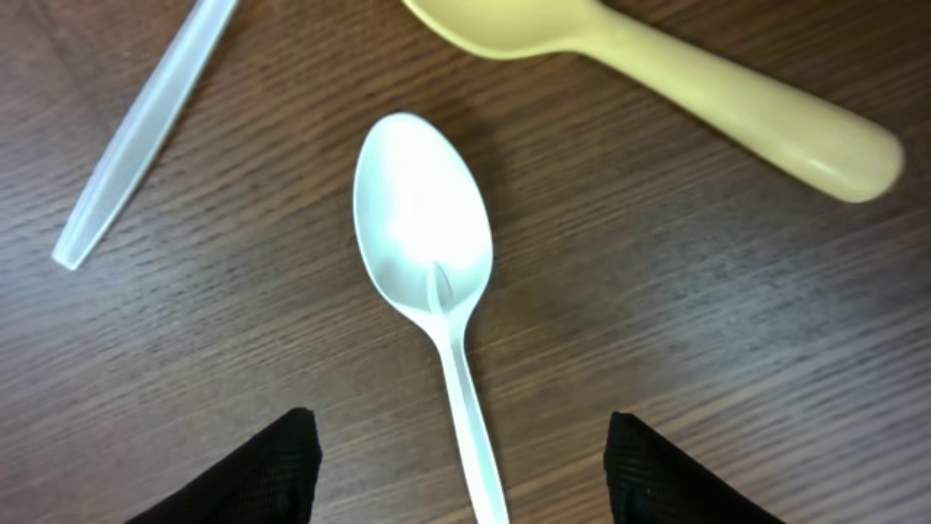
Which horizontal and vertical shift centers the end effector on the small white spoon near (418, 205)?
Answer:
Left 0.013m / up 0.029m.
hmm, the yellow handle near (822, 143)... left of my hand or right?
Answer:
Right.
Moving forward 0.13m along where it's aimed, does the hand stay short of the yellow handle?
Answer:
No.
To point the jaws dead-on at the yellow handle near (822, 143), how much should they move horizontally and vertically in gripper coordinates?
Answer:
Right 0.108m / up 0.045m.
